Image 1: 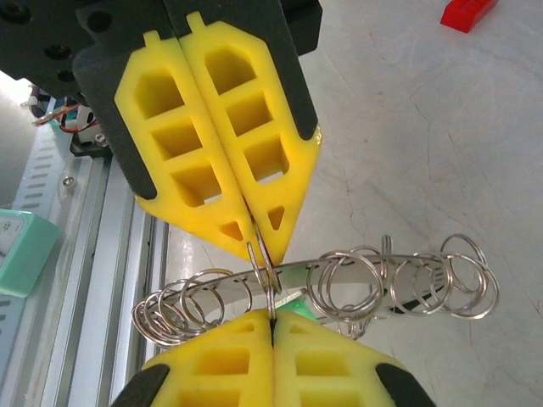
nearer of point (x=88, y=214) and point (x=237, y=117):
point (x=237, y=117)
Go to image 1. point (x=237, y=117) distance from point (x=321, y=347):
58 mm
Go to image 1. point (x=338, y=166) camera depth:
286 mm
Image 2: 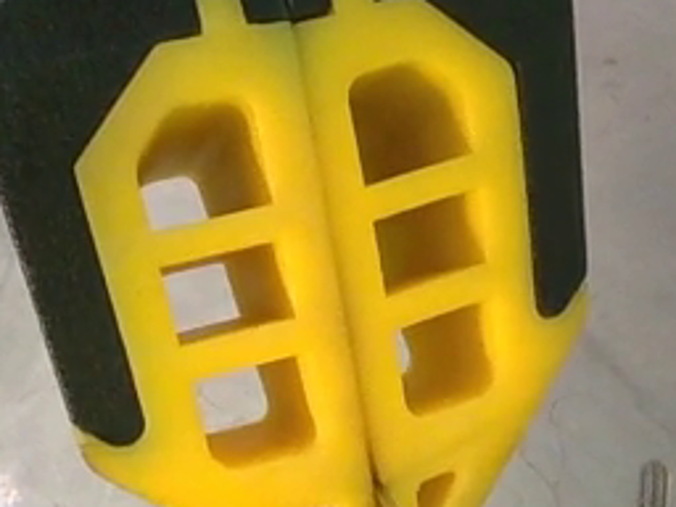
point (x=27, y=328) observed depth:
290 mm
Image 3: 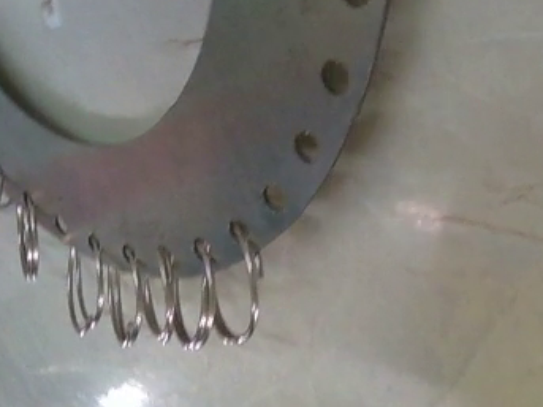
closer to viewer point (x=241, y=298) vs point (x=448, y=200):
point (x=448, y=200)
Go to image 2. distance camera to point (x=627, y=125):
325 mm
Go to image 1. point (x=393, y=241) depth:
249 mm
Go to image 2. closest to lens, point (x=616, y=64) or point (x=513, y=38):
point (x=513, y=38)
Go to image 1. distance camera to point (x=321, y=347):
71 mm
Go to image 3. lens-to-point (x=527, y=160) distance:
74 mm
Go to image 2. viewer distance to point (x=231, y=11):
83 mm
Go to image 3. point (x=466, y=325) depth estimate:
89 mm
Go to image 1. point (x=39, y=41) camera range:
87 mm
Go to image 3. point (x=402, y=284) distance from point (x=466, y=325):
11 mm
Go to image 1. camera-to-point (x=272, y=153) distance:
91 mm
